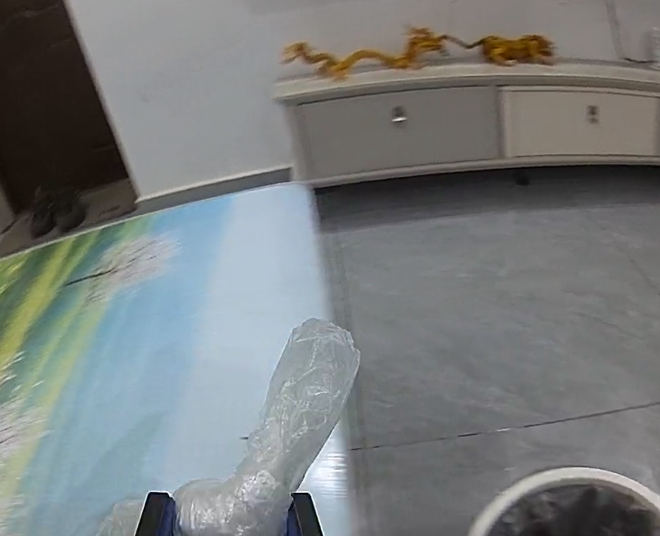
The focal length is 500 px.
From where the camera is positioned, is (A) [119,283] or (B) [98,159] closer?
(A) [119,283]

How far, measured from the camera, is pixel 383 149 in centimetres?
144.7

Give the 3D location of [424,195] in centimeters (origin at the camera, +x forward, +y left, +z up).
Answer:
(160.0, -30.6, 23.8)

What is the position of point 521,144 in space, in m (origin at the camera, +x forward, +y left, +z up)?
(1.452, -0.595, 0.399)

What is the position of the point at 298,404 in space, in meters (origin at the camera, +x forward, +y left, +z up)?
(0.123, 0.008, -0.034)

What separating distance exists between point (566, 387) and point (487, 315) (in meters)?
0.255

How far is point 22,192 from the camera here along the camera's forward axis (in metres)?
2.330

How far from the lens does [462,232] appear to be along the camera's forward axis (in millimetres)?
1384

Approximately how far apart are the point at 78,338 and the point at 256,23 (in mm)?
1425

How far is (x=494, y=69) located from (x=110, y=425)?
1465 mm

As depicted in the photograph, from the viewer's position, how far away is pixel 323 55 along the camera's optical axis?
145.4 centimetres

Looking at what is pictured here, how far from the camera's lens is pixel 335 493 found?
8.84 inches

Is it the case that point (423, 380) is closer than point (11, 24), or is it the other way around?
point (423, 380)

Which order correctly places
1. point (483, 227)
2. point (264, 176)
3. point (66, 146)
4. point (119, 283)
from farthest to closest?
1. point (66, 146)
2. point (264, 176)
3. point (483, 227)
4. point (119, 283)

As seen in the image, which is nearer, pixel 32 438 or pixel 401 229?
pixel 32 438

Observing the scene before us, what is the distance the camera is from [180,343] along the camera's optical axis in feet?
1.134

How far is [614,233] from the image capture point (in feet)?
4.318

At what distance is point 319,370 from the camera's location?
0.132m

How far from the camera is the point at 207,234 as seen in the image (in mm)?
494

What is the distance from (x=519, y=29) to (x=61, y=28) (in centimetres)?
190.5

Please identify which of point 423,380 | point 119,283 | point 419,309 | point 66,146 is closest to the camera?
point 119,283

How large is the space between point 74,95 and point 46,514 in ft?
7.753

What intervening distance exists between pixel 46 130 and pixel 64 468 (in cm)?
242.8
